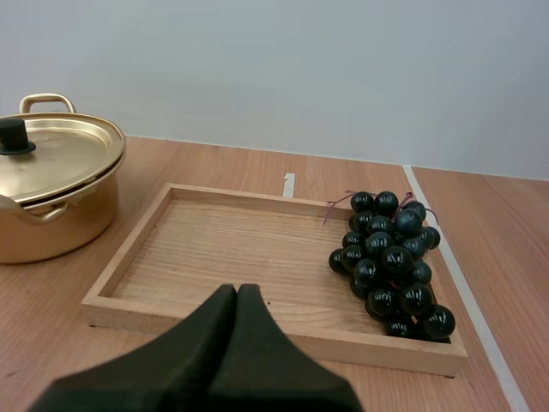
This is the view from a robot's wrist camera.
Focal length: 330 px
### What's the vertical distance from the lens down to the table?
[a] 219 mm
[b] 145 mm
[a] 219 mm

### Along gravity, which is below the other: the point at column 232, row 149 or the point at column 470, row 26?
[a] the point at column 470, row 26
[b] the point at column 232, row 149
[b] the point at column 232, row 149

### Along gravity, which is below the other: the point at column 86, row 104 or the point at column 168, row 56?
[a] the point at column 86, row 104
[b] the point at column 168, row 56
[a] the point at column 86, row 104

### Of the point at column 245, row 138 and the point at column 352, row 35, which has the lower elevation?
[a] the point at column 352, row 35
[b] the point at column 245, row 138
[b] the point at column 245, row 138

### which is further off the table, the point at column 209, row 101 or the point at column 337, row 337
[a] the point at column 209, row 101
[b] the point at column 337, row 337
[a] the point at column 209, row 101

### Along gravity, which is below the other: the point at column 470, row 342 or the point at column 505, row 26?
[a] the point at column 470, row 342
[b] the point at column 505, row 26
[a] the point at column 470, row 342

